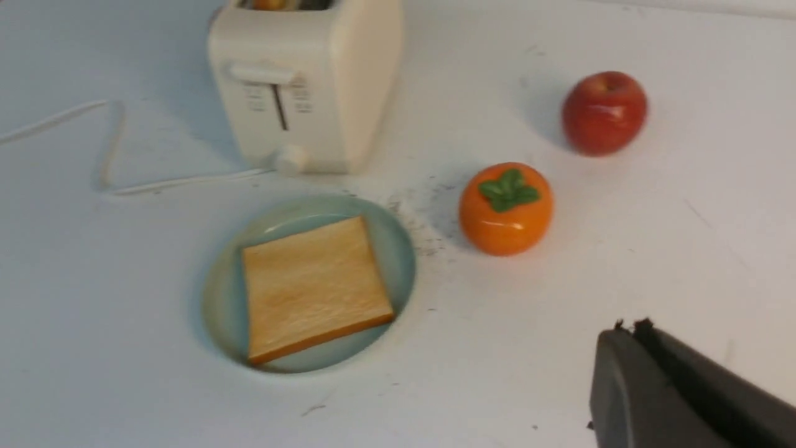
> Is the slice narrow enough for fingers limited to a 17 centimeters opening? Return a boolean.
True
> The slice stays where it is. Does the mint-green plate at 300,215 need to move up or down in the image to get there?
Down.
